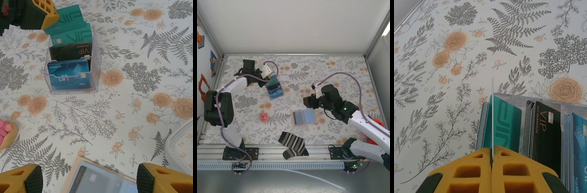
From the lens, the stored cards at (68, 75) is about 14.2 inches away.
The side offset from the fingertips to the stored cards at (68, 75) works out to 1.6 inches to the left.
